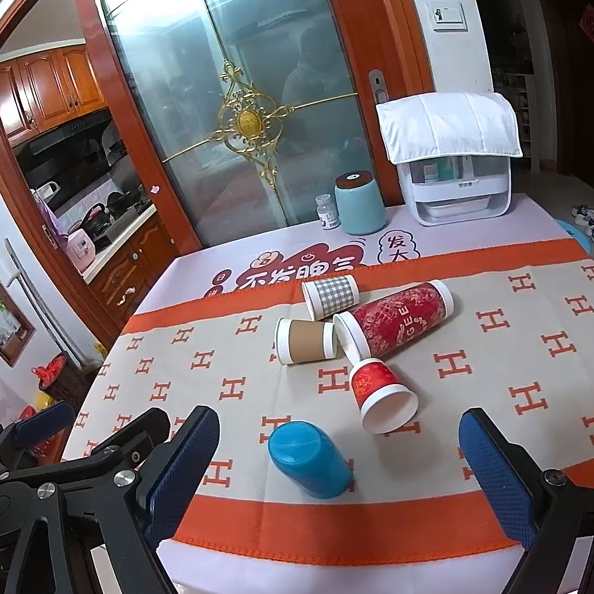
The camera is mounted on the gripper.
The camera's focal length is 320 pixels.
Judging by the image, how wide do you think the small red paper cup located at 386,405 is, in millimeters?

63

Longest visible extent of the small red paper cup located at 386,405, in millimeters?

100

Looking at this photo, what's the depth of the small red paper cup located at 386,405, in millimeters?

386

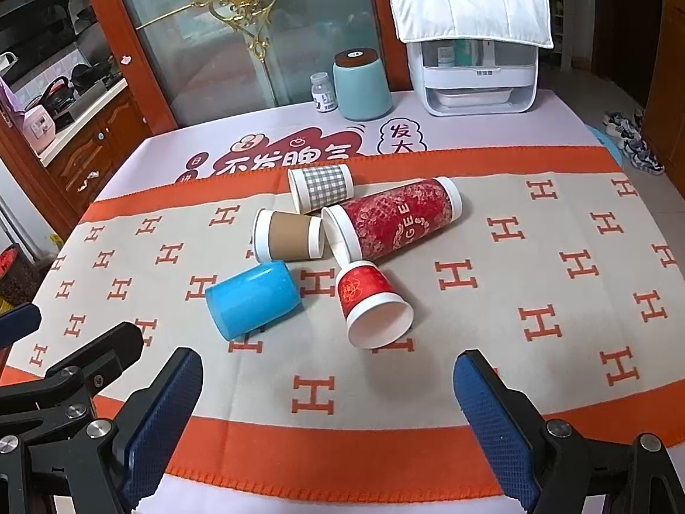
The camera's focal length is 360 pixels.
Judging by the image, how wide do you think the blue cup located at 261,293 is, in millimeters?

68

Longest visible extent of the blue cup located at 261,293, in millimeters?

107

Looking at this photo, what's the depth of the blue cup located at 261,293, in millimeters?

423

